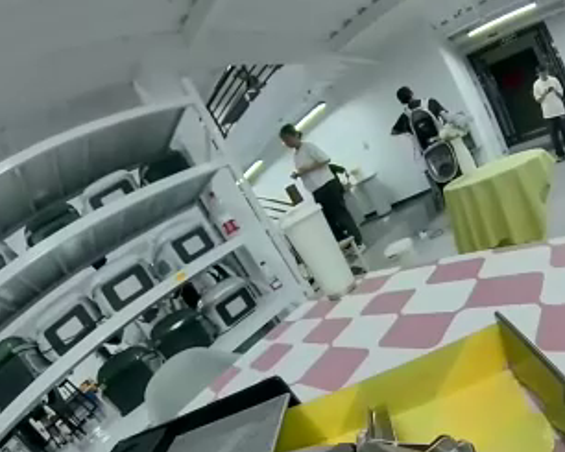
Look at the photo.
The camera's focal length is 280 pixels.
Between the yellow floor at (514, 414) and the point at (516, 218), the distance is 55.1in.
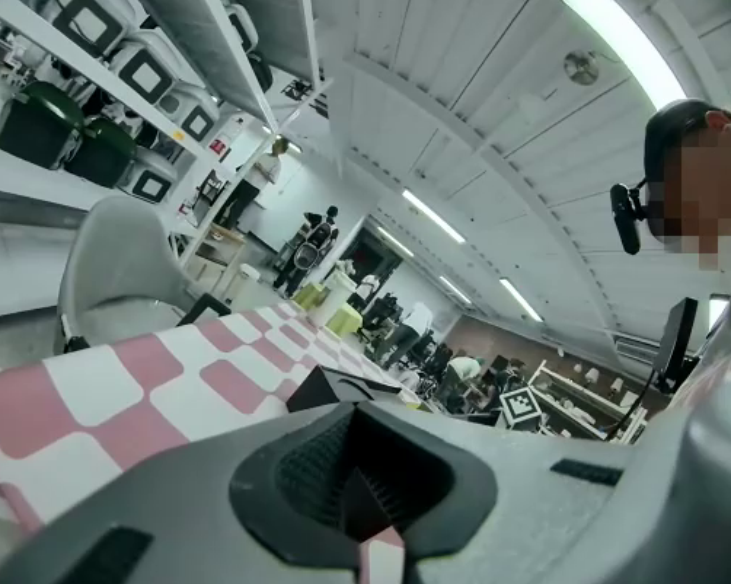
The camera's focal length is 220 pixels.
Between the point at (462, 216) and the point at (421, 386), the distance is 123.9in.
